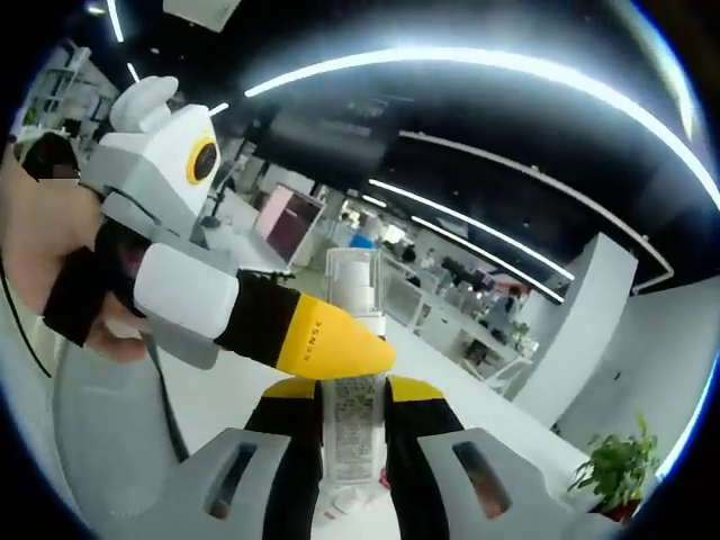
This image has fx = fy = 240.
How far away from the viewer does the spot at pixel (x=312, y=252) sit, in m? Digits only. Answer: 3.9
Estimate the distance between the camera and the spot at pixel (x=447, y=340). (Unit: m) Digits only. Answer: 2.3
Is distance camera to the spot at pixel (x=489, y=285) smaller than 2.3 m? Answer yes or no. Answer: No.
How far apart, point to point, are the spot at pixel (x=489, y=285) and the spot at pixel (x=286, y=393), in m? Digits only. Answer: 5.4
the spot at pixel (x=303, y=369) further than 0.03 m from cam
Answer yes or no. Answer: Yes.
